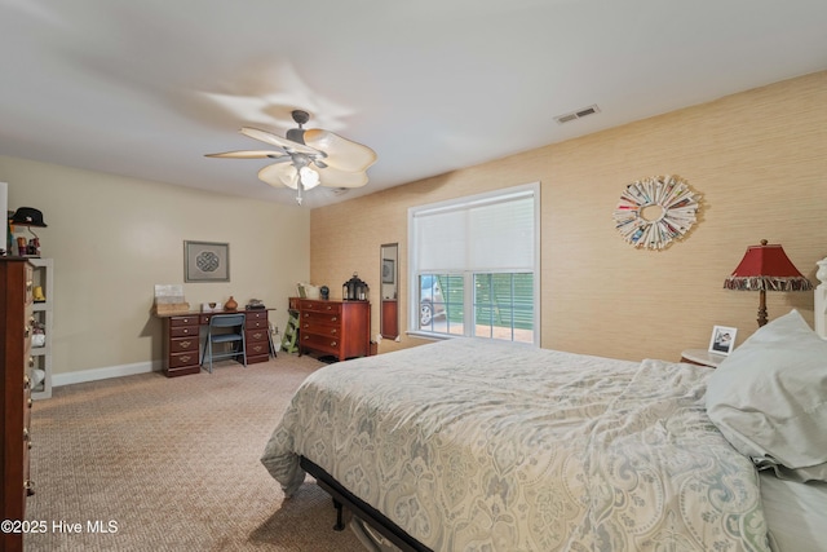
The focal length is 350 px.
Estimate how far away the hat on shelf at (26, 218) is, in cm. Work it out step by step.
Endpoints: (9, 219), (45, 222)
True size ≈ 37.6 cm
Size in pixels = sqrt((45 - 9)^2 + (222 - 219)^2) = 36 px
Distance = focal length * true size / size in pixels = 350 * 37.6 / 36 = 365.6 cm
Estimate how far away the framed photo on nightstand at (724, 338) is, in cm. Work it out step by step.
Endpoints: (725, 326), (719, 354)
True size ≈ 19.1 cm
Size in pixels = sqrt((725 - 719)^2 + (354 - 326)^2) = 29 px
Distance = focal length * true size / size in pixels = 350 * 19.1 / 29 = 230.5 cm
